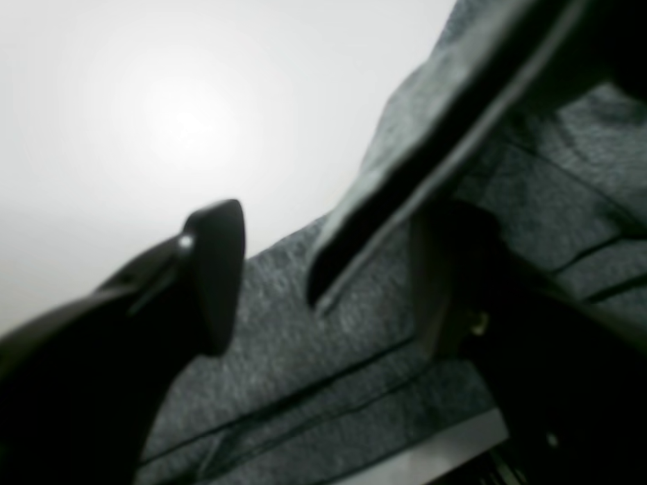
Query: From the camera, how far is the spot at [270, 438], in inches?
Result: 7.3
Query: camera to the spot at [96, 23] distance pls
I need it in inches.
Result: 8.2
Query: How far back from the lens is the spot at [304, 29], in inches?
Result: 8.2
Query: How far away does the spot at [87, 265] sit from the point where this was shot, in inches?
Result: 7.8
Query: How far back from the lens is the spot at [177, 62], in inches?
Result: 8.2
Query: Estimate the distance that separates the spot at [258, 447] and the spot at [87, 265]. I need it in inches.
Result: 5.0
